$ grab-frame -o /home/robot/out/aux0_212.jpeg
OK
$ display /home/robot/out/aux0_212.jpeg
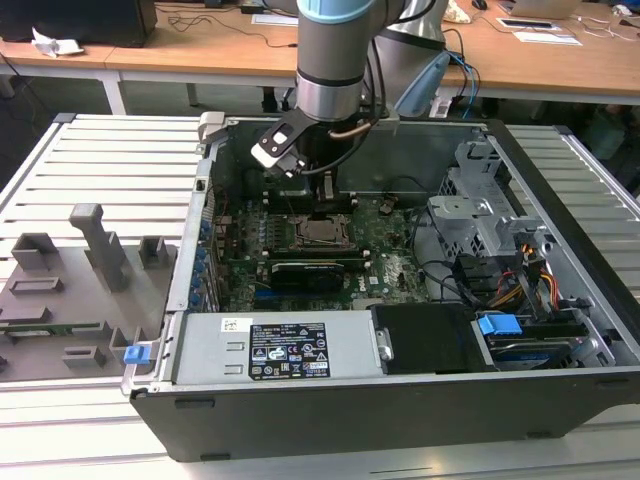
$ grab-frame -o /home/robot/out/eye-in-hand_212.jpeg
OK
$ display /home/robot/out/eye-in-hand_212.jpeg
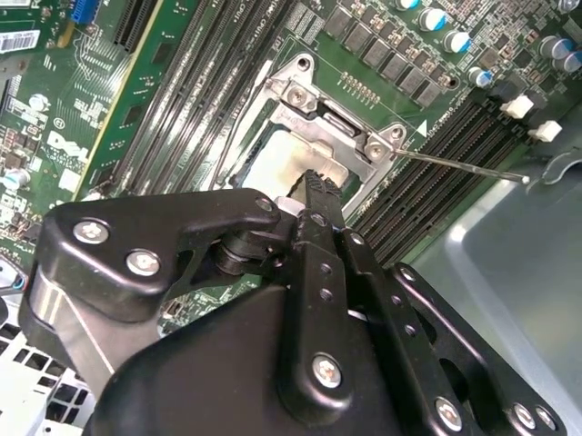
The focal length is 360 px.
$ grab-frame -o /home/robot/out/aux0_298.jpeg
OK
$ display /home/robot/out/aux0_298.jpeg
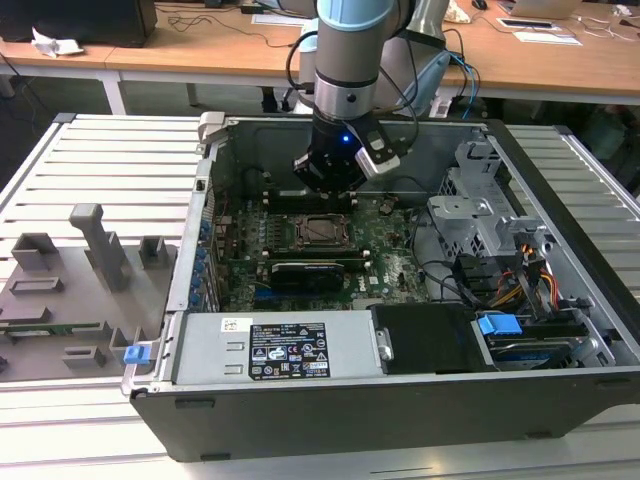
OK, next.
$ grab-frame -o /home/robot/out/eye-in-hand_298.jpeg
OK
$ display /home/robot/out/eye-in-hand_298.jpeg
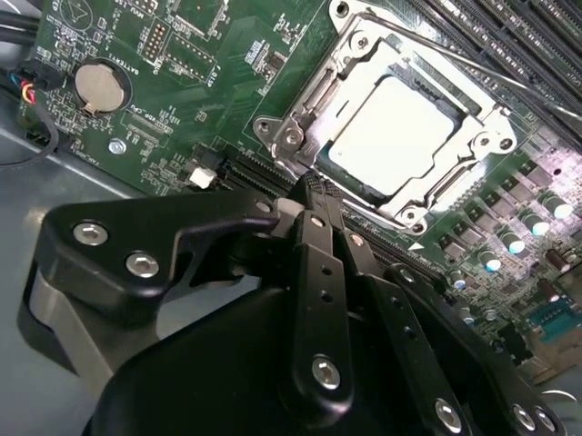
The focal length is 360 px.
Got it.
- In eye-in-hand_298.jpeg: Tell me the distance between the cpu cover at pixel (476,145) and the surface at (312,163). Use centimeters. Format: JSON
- {"answer_cm": 7.2}
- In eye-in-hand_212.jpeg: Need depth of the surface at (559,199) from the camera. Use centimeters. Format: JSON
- {"answer_cm": 16.1}
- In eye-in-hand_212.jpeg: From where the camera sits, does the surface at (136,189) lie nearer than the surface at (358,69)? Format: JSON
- {"answer": false}
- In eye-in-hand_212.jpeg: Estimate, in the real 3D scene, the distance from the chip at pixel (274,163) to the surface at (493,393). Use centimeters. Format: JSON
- {"answer_cm": 12.7}
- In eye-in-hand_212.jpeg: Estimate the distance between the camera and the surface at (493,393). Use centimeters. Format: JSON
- {"answer_cm": 8.4}
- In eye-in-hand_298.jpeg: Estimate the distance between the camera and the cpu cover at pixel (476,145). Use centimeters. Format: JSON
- {"answer_cm": 15.6}
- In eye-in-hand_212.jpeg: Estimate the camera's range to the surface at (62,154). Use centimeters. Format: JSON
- {"answer_cm": 18.0}
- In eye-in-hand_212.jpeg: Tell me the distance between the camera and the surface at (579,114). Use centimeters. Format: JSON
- {"answer_cm": 16.9}
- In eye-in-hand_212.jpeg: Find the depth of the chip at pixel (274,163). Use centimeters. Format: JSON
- {"answer_cm": 17.6}
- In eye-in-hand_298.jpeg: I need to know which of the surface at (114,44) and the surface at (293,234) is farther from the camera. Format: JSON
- {"answer": "surface at (114,44)"}
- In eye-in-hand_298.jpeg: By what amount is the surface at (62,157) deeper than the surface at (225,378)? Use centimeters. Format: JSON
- {"answer_cm": 10.6}
